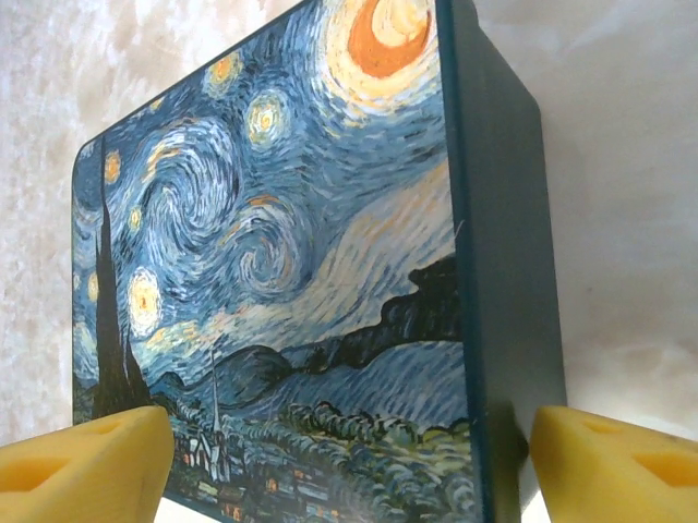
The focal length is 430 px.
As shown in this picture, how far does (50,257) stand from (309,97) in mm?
406

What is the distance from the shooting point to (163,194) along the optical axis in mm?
137

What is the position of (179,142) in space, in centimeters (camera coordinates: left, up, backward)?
(5.2, 3.8, -13.1)

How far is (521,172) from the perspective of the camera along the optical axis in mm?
111

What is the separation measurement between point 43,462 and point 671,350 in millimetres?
147

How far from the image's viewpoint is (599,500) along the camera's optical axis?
70 mm

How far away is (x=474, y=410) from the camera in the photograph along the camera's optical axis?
0.245ft

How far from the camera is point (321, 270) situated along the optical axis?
9.5cm

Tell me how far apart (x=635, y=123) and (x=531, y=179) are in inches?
1.43

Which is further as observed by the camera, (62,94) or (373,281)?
(62,94)

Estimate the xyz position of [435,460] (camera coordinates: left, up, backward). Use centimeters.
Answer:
(-1.6, -3.6, -7.8)

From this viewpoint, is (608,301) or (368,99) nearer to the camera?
(368,99)

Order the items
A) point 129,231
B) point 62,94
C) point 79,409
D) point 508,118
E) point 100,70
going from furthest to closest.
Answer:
point 62,94 → point 100,70 → point 79,409 → point 129,231 → point 508,118

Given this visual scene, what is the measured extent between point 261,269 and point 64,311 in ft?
1.162

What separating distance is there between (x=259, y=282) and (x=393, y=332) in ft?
0.131

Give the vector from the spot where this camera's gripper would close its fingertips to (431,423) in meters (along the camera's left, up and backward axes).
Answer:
(-0.014, 0.006, 0.014)

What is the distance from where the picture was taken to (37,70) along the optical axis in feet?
1.448

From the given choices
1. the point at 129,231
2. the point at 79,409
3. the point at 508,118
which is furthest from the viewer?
the point at 79,409

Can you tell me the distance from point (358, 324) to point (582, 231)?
0.277 feet

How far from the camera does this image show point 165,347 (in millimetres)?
134

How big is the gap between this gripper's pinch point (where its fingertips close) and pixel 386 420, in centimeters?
1.2

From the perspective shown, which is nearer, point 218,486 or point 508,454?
point 508,454

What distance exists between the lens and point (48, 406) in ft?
1.279

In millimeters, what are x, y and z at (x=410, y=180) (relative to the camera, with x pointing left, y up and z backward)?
(-12, 16, -82)

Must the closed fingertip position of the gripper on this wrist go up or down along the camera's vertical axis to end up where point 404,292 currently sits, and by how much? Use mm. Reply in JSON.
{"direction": "up", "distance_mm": 30}

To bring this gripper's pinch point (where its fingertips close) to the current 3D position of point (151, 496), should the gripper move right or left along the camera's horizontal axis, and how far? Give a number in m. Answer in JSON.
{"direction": "left", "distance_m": 0.041}

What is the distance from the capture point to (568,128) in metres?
0.134
